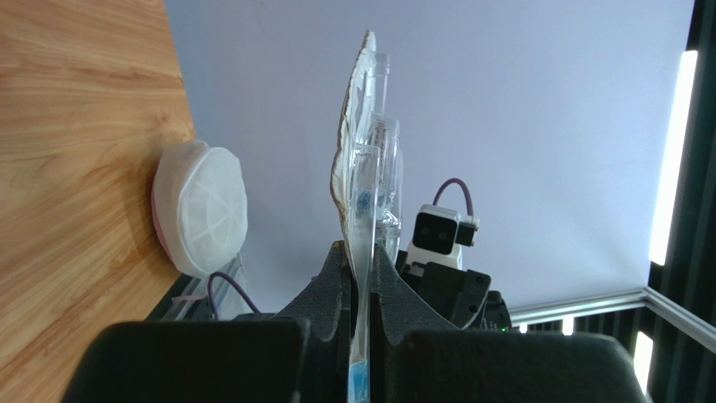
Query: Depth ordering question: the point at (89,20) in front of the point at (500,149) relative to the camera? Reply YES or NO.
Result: YES
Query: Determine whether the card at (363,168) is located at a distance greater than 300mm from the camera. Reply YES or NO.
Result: NO
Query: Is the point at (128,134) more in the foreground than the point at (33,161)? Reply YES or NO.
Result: NO
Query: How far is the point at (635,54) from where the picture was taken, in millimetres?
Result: 690
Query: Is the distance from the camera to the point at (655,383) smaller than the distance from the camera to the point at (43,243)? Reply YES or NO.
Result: NO
